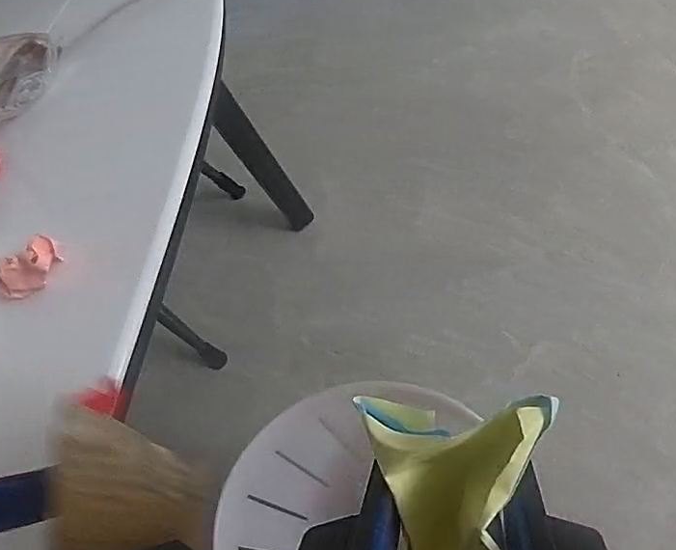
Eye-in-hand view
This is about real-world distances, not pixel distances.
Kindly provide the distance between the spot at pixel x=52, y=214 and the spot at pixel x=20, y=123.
0.147 m
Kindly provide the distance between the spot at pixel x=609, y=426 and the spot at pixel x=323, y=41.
1.249 m
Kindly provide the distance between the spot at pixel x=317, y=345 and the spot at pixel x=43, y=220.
0.785 m
